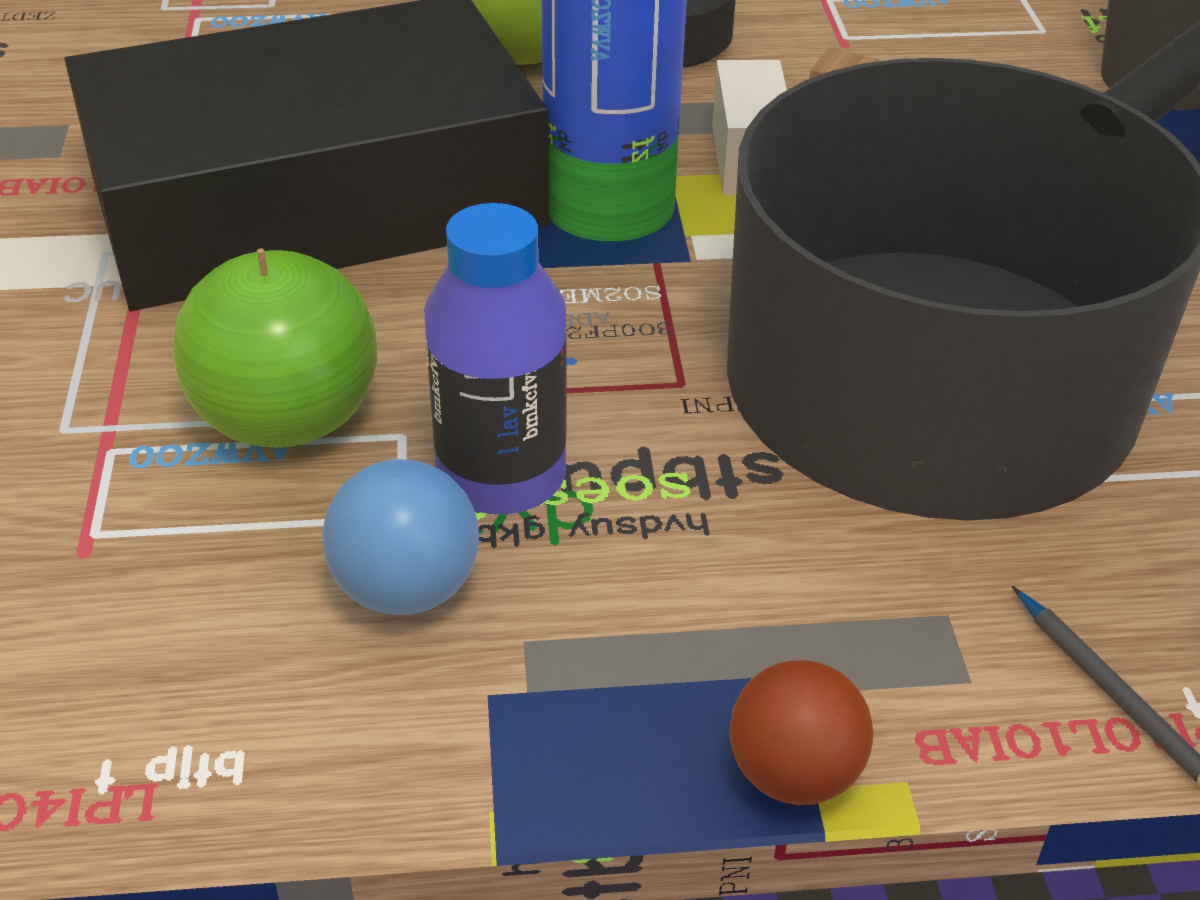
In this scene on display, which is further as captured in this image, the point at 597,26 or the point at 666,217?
the point at 666,217

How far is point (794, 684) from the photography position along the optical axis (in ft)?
1.494

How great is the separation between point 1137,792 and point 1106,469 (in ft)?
0.457

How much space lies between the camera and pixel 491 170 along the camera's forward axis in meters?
0.671

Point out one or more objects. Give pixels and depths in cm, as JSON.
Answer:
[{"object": "bottle", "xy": [497, 362], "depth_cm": 51.8}, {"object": "ball", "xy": [400, 537], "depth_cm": 49.5}]

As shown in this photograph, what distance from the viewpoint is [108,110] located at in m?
0.654

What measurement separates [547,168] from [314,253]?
10.7 centimetres

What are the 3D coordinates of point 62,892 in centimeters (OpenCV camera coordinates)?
(-15.5, 12.8, 45.0)

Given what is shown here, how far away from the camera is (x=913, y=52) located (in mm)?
826

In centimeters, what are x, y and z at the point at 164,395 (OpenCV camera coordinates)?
(-17.1, -2.1, 61.2)

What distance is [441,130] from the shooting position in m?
0.649

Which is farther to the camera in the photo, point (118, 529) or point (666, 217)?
point (666, 217)

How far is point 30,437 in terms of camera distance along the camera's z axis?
59.2 cm

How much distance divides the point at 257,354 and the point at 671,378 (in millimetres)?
169

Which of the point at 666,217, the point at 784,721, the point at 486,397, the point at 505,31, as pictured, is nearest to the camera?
the point at 784,721

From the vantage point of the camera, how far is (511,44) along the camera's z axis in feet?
2.537

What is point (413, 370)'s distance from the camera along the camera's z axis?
24.61 inches

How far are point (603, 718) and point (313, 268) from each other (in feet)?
0.643
